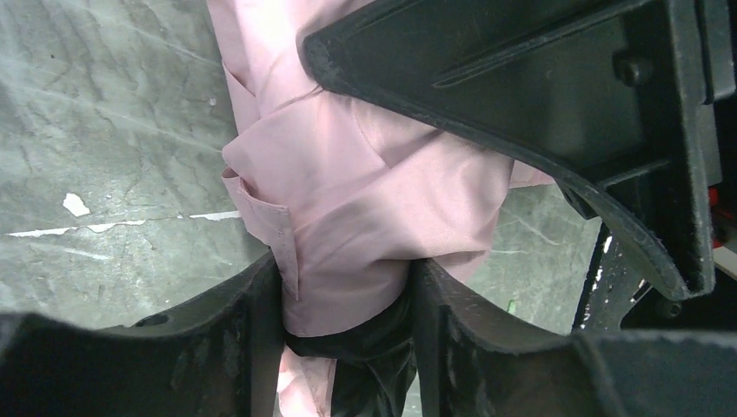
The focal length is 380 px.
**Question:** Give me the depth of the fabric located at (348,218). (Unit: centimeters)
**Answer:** Roughly 10.6 cm

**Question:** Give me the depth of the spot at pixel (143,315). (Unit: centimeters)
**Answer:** Roughly 15.3 cm

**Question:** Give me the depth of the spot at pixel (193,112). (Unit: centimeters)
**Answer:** Roughly 13.1 cm

